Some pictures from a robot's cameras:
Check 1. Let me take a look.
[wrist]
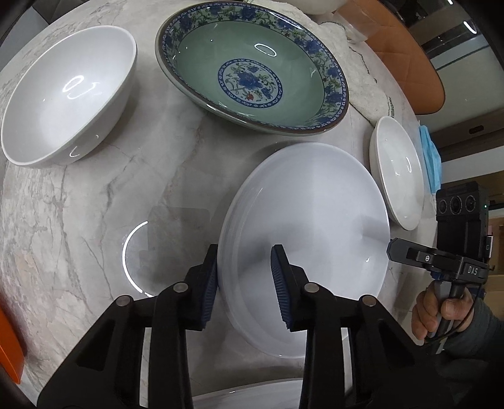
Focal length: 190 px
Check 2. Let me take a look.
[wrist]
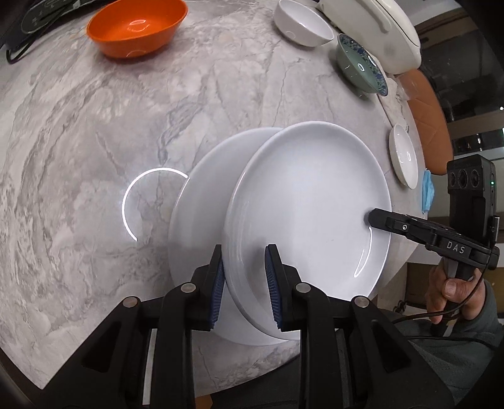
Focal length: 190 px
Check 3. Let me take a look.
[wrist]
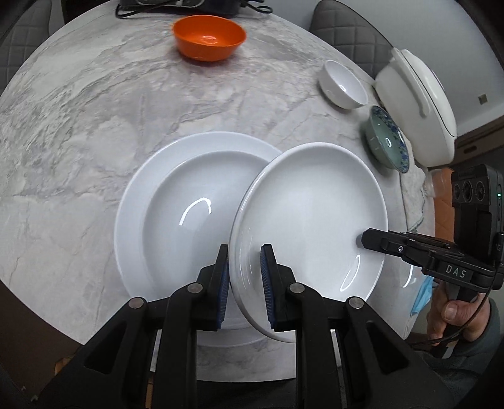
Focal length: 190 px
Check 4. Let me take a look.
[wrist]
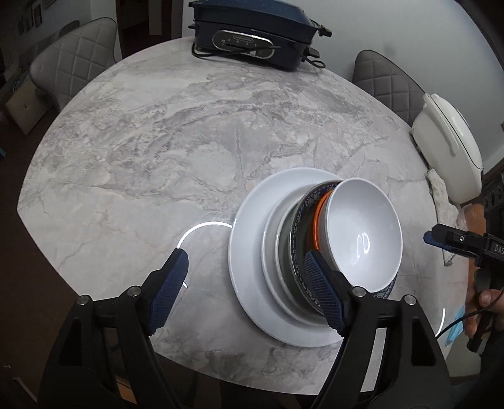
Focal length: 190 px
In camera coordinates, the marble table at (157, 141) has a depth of 25.9 cm.
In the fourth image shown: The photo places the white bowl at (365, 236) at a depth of 18.8 cm.
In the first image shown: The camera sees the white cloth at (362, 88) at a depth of 17.9 cm.
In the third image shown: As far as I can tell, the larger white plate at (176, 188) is 19.2 cm from the camera.
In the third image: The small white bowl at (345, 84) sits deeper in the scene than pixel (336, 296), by 16.0 cm.
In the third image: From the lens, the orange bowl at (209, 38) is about 23.5 cm away.
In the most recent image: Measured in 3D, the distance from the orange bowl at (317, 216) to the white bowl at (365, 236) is 8.4 cm.
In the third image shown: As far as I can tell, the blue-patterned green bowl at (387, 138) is 34.0 cm from the camera.
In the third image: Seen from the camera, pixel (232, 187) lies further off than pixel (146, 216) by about 4.8 cm.
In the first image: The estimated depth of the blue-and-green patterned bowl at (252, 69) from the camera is 13.5 cm.
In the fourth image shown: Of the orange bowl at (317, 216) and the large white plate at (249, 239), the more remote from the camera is the large white plate.
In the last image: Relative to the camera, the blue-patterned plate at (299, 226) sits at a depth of 17.1 cm.
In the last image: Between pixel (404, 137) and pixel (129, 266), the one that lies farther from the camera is pixel (404, 137).
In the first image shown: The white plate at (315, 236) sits 14.4 cm from the camera.
